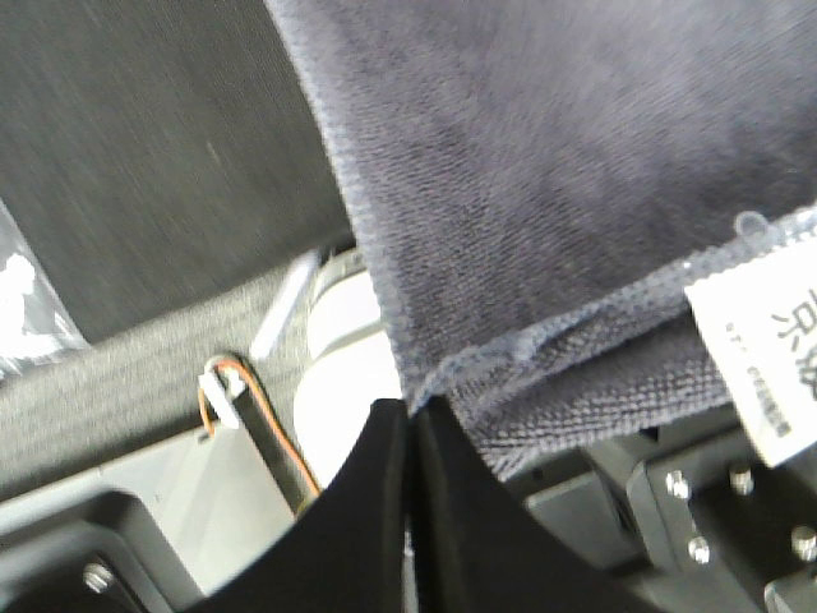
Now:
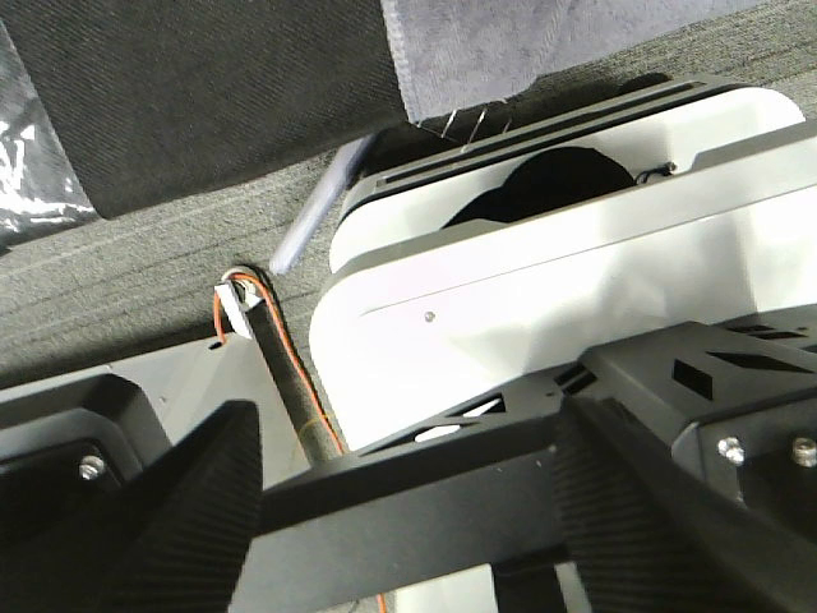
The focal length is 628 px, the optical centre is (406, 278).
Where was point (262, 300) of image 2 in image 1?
[246, 386]
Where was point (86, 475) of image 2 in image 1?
[95, 587]
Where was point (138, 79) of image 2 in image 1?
[117, 225]
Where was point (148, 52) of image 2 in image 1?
[125, 202]
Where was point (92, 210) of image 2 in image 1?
[80, 338]
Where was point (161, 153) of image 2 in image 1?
[142, 285]
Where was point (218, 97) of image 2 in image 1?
[189, 232]
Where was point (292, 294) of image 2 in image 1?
[276, 375]
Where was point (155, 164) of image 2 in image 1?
[137, 294]
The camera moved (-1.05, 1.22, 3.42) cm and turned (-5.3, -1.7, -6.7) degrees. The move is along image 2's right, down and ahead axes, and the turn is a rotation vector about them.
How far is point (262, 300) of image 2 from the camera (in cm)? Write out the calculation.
Match in image 1: (246, 386)
Lens distortion: small
Corrected for the turn = (246, 386) rotated by (5.3, 1.7, 6.7) degrees = (259, 309)
Disparity in y = 309 - 300 = 9 px, too small to triangulate
Depth by eye: about 96.7 cm
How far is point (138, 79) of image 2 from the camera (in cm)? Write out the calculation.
Match in image 1: (117, 225)
Lens distortion: small
Corrected for the turn = (117, 225) rotated by (5.3, 1.7, 6.7) degrees = (147, 135)
Disparity in y = 135 - 79 = 56 px
Pixels from centre = 135 - 278 = -143 px
Depth = (focal length * move down - pixels from centre * move ahead) / disparity = (628 * 1.22 - (-143) * 3.42) / 56 = (766.16 - (-489.06)) / 56 = 1255.22 / 56 = 22.4 cm
